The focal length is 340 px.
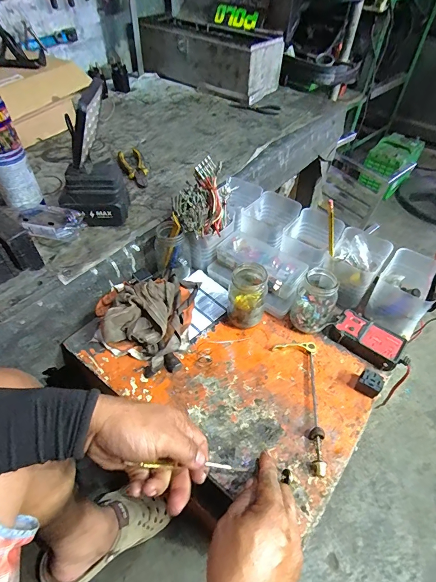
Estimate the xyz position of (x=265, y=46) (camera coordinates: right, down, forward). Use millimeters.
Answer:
(140, -716, 982)

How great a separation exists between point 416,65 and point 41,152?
6.621ft

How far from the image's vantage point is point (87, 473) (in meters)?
0.831

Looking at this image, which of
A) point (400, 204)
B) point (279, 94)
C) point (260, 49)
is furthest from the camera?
point (400, 204)

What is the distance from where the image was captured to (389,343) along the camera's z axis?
0.530 meters

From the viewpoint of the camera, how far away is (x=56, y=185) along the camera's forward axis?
0.719m

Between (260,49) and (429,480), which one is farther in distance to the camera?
(260,49)

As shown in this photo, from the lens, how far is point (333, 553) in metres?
0.751

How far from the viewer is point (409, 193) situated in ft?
5.444

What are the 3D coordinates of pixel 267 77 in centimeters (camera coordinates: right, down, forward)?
(15.4, -66.9, 105.2)

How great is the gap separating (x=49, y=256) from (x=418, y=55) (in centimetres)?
216.4

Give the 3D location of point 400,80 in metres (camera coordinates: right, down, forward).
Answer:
(0.964, -1.109, 1.768)

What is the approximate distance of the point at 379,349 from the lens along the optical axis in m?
0.523

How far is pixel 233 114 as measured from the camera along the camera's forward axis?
990mm

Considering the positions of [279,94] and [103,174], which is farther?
[279,94]

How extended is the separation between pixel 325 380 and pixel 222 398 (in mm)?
159

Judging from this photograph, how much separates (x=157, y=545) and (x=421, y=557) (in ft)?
1.930

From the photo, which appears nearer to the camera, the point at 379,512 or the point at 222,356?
the point at 222,356

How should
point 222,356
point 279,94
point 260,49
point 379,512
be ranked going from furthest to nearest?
point 279,94 → point 260,49 → point 379,512 → point 222,356

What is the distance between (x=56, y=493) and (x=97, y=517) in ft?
0.670

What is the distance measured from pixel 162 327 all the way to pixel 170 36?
1.106 m

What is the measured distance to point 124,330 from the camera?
53.4 cm

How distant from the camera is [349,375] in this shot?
515mm
